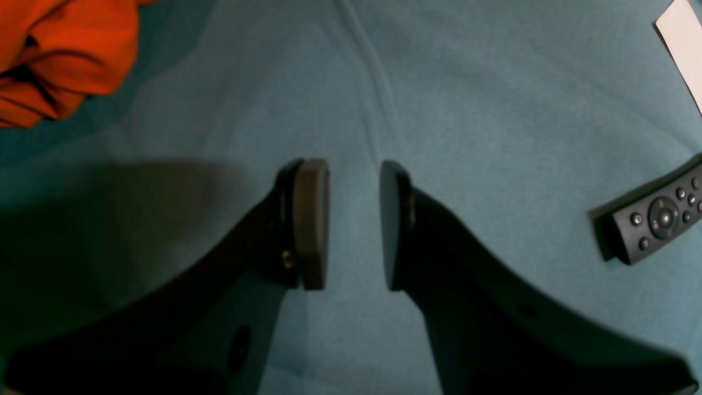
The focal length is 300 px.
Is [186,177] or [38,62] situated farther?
[186,177]

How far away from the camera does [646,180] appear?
0.22 m

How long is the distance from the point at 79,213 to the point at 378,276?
0.17 meters

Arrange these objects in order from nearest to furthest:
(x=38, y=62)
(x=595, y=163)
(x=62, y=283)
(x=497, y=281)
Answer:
(x=497, y=281), (x=38, y=62), (x=62, y=283), (x=595, y=163)

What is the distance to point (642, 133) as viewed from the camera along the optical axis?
0.22 metres

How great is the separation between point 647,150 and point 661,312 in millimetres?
124

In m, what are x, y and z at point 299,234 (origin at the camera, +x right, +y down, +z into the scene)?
(-0.015, 0.010, 0.086)

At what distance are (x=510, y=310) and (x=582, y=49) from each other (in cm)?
24.3

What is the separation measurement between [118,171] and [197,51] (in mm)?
78

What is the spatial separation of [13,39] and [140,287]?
119mm

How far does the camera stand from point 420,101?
7.47 inches

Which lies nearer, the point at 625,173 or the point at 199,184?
the point at 199,184

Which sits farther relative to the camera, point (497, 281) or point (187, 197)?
point (187, 197)

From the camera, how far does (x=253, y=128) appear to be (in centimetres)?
17.3

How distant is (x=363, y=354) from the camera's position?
0.18 metres

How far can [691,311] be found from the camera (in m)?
0.23

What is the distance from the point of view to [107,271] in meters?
0.16

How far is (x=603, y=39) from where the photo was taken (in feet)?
0.70

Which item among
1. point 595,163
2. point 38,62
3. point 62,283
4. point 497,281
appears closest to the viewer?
point 497,281

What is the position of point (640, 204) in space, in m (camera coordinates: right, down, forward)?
(0.199, 0.004, 0.204)

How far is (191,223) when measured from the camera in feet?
0.55

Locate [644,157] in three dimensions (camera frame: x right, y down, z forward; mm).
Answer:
(218, -30, 221)
